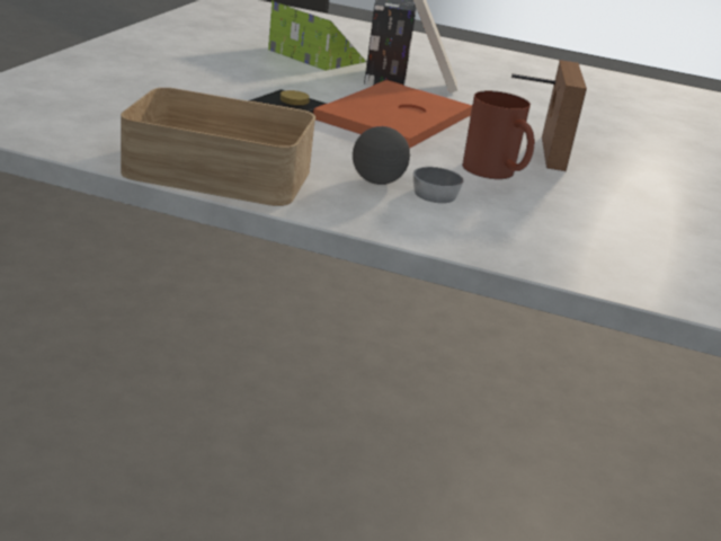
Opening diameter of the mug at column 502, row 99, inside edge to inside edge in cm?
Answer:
6.8
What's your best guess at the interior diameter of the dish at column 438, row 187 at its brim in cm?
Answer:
5.5
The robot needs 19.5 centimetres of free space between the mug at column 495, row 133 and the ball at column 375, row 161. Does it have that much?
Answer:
No
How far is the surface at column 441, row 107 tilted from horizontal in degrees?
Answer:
0
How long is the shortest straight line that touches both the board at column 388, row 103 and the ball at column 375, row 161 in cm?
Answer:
9.7
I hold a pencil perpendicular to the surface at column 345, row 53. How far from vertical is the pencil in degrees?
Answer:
90
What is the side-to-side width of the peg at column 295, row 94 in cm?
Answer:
4.0
